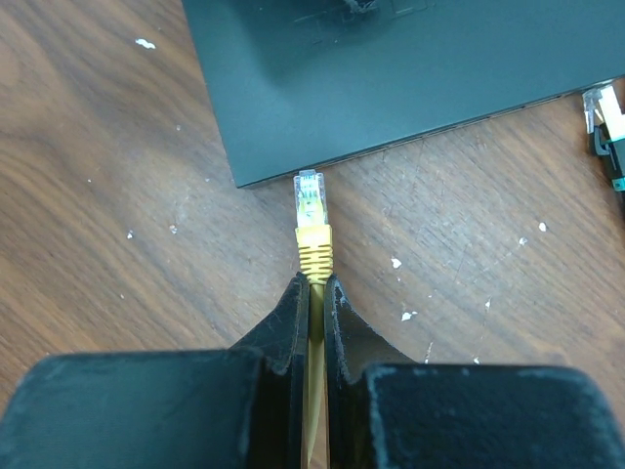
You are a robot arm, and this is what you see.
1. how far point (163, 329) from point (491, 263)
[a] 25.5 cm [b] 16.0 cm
[b] 16.0 cm
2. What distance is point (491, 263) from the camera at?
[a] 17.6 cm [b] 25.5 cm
[a] 17.6 cm
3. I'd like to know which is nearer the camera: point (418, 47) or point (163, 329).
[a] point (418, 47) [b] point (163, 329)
[a] point (418, 47)
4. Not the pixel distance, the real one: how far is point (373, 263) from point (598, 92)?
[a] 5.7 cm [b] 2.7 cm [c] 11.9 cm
[c] 11.9 cm
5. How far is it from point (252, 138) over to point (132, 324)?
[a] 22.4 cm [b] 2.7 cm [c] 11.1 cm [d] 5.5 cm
[c] 11.1 cm
